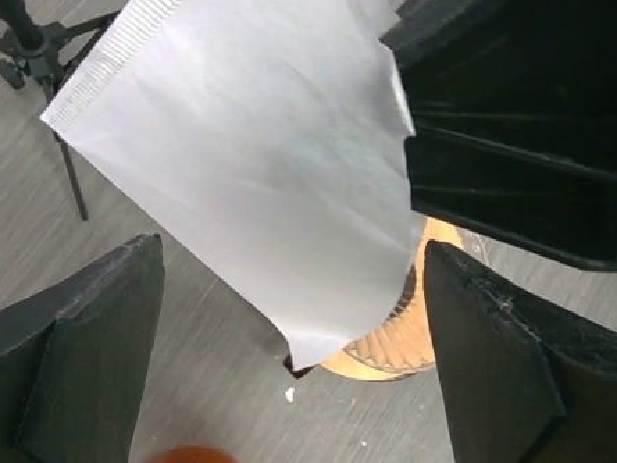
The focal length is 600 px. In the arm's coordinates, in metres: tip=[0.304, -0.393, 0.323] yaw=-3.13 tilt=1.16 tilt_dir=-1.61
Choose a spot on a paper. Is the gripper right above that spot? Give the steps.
Paper: at (229, 104)
Spot straight below the gripper: (290, 250)
Error right in the picture ≈ -0.017 m
Error up in the picture ≈ 0.028 m
Picture right, in the arm's axes = (cos(yaw), sin(yaw)) = (cos(-3.13), sin(-3.13)) = (-1.000, -0.012)
Picture up, in the arm's axes = (-sin(yaw), cos(yaw)) = (0.012, -1.000)
Move = error right * picture right + error up * picture up = -0.017 * (-1.000, -0.012) + 0.028 * (0.012, -1.000) = (0.017, -0.028) m
Target = tip + move = (0.304, -0.393) + (0.017, -0.028) = (0.321, -0.421) m
Distance to move = sqrt(0.017^2 + (-0.028)^2) = 0.033 m
Lined up (within 0.02 m)? 0.033 >= 0.02, so no
